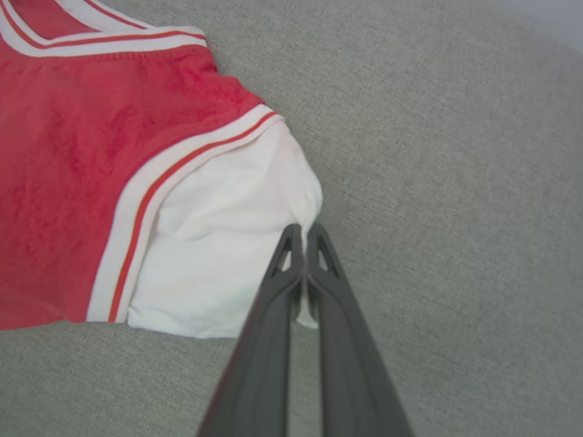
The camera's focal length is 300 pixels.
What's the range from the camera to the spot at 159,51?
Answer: The spot at 159,51 sits 17.7 centimeters from the camera.
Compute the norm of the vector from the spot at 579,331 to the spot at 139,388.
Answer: Going straight from the spot at 579,331 to the spot at 139,388 covers 28.5 centimeters.
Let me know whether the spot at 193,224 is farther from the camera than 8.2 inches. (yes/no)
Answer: no
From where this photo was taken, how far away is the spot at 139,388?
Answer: In camera coordinates, the spot at 139,388 has a depth of 16.9 centimeters.
